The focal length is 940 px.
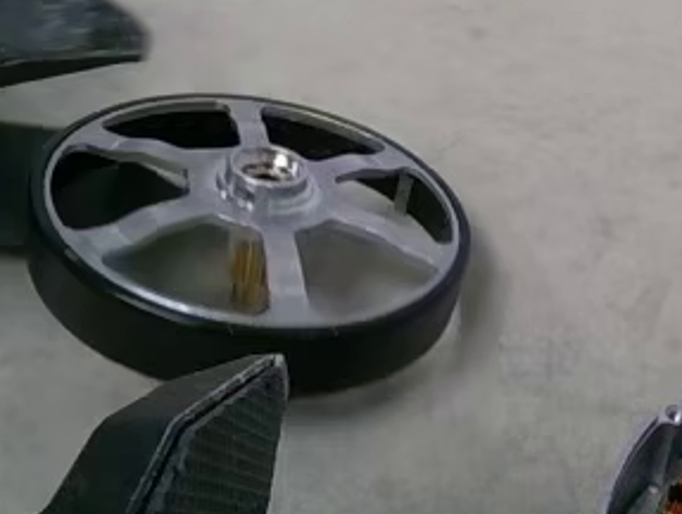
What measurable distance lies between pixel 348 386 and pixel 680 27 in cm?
16.1

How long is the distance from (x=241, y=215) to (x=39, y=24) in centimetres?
4.6

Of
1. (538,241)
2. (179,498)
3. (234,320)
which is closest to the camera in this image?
(179,498)

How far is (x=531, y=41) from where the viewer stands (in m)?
0.26

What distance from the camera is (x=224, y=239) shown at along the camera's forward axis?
0.19 meters

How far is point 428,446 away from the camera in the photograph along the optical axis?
0.17 meters

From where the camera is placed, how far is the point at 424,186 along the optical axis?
0.640ft

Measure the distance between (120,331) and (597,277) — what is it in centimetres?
9.6

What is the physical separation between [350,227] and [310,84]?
2.96 inches

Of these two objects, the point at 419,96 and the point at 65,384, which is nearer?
the point at 65,384

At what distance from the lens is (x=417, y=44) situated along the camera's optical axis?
26.1cm

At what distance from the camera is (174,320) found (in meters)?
0.16

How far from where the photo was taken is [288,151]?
0.19m

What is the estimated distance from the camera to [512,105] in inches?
9.35

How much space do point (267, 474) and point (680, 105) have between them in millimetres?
179

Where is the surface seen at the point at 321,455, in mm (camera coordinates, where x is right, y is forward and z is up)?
(-3, 168, -35)

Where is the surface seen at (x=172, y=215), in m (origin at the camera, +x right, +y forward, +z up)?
(-0.030, 0.180, 0.008)

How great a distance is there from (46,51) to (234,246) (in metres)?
0.05

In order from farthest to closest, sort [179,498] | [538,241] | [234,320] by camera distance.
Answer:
1. [538,241]
2. [234,320]
3. [179,498]

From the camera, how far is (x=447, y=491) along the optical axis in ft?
0.53

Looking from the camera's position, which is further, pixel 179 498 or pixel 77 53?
pixel 77 53

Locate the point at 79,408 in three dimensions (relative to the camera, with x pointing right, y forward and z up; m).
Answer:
(-0.047, 0.181, -0.028)
